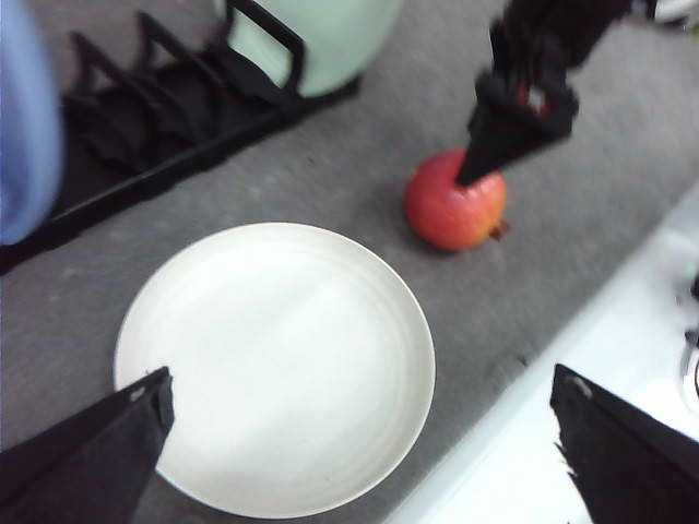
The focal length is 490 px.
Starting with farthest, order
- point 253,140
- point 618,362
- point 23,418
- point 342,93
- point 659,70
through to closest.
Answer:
point 659,70
point 342,93
point 253,140
point 618,362
point 23,418

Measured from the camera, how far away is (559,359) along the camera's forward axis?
39.2 cm

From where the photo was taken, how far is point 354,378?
0.346 meters

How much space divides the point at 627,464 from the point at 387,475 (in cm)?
25.5

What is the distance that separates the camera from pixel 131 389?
10.6 centimetres

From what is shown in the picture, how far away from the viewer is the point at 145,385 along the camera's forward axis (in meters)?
0.111

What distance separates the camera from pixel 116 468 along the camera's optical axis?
9.1 centimetres

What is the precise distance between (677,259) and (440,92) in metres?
0.295

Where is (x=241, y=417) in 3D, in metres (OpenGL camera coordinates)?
(-0.077, -0.100, -0.317)

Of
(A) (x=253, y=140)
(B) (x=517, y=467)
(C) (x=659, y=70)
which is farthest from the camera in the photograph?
(C) (x=659, y=70)

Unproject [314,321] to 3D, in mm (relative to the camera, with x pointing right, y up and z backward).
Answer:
(-36, -44, -364)

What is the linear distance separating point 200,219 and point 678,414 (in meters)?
0.402

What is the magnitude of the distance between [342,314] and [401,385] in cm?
6.8

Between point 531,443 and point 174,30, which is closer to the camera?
point 531,443

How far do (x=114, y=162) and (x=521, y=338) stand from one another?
35.2 cm

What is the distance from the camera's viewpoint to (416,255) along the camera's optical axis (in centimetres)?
42.2

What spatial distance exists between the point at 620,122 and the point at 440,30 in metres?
0.245

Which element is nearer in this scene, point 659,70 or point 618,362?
point 618,362

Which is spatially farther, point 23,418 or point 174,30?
point 174,30

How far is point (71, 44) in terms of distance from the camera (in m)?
0.484

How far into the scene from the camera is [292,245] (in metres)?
0.383

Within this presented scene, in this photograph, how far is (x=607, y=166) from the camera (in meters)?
0.537

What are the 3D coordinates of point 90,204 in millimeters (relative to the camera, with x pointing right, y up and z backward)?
(-198, 41, -361)
